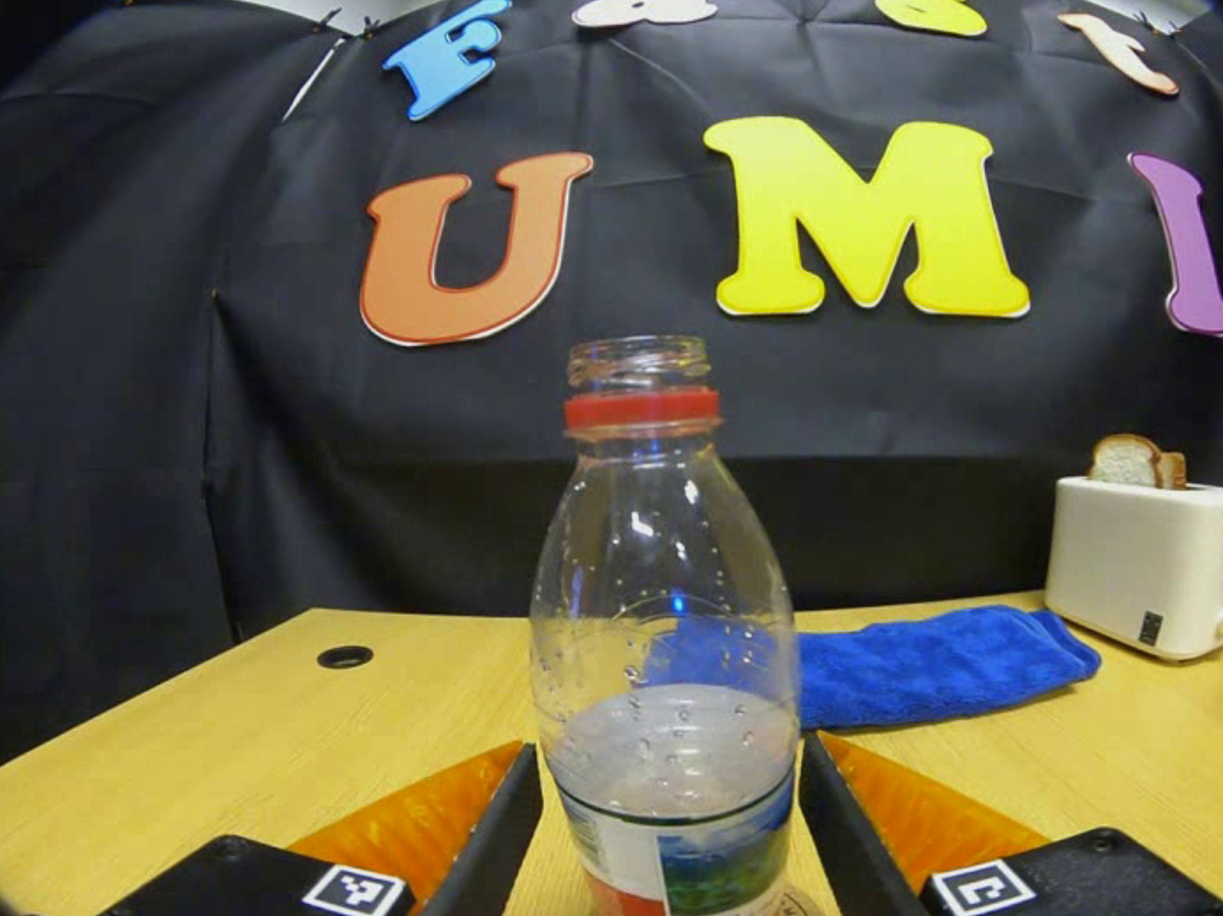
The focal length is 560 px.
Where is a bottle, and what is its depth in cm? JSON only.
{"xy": [662, 671], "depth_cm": 9.8}
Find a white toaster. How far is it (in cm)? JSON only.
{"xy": [1149, 542], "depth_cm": 33.8}
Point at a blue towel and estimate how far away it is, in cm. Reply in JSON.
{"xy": [969, 662], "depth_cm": 33.8}
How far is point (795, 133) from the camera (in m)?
0.476
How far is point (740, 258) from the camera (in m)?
0.499
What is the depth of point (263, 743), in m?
0.254
